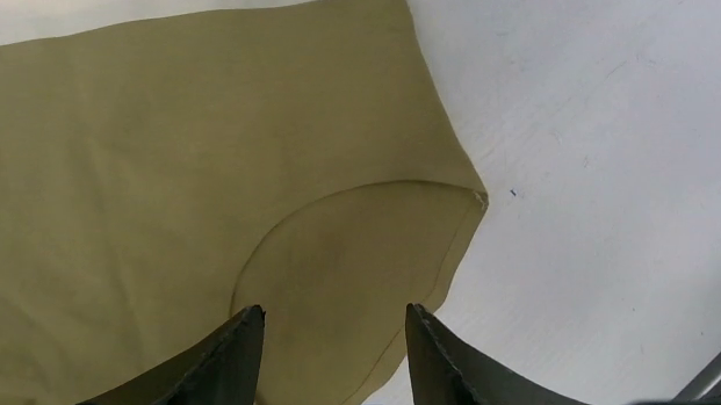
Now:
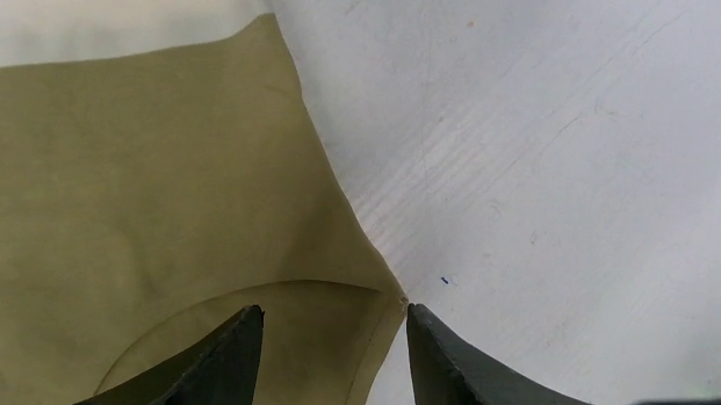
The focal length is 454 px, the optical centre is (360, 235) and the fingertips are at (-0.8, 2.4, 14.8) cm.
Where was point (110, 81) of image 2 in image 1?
[275, 24]
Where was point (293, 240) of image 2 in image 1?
[400, 148]
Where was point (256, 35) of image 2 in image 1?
out of view
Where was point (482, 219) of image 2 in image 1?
[544, 144]
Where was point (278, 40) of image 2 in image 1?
out of view
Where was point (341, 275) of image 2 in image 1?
[437, 177]
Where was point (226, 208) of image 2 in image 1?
[351, 122]
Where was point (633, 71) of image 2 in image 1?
[669, 27]
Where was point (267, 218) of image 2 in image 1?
[381, 130]
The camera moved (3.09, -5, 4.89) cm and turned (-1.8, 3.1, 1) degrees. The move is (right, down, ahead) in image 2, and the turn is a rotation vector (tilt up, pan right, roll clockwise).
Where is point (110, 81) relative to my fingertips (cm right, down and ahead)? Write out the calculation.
Match in image 1: (275, 24)
Lens distortion: small
With the camera's turn undone = (275, 24) rotated by (1.8, -3.1, -1) degrees = (244, 5)
Parallax in x = 244 - 110 = 134 px
Pixels from centre = 244 - 360 = -116 px
Depth = (focal length * move right - pixels from centre * move ahead) / parallax = (454 * 3.09 - (-116) * 4.89) / 134 = (1402.86 - (-567.24)) / 134 = 1970.1 / 134 = 14.7 cm
Right of the camera: about -8.2 cm
Down from the camera: about -5.1 cm
Offset = (right, down, depth) - fingertips = (-8.2, -5.1, 14.7) - (-0.8, 2.4, 14.8) = (-7.4, -7.5, -0.1) cm
Between the fingers? no
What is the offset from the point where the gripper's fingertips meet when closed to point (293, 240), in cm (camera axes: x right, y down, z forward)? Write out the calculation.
Match in image 1: (400, 148)
Lens distortion: small
With the camera's turn undone = (400, 148) rotated by (1.8, -3.1, -1) degrees = (374, 133)
Parallax in y = 133 - 240 = -107 px
Pixels from centre = 133 - 235 = -102 px
Depth = (focal length * move down - pixels from centre * move ahead) / parallax = (454 * (-5) - (-102) * 4.89) / (-107) = (-2270 - (-498.78)) / (-107) = -1771.22 / (-107) = 16.6 cm
Right of the camera = (x - centre x) * depth / focal length = (293 - 360) * 16.6 / 454 = -2.4 cm
Down from the camera = (y - centre y) * depth / focal length = (240 - 235) * 16.6 / 454 = 0.2 cm
Offset = (right, down, depth) - fingertips = (-2.4, 0.2, 16.6) - (-0.8, 2.4, 14.8) = (-1.6, -2.2, 1.8) cm
Between the fingers? no
